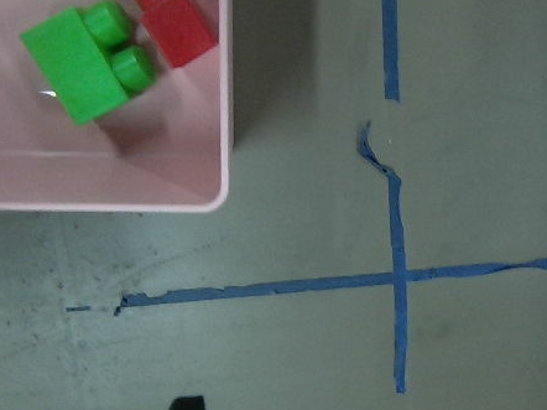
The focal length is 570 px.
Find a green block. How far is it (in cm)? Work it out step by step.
Position in the image: (92, 78)
Edge pixels: (64, 10), (117, 105)
Size in pixels = √((117 − 64)² + (105 − 10)²) = 109 px
True size ≈ 6.2 cm
Distance from the camera = focal length × true size ÷ size in pixels = 570 × 6.2 ÷ 109 = 32.4 cm
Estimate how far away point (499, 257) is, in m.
0.436
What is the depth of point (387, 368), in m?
0.456
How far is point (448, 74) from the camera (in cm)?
39.7
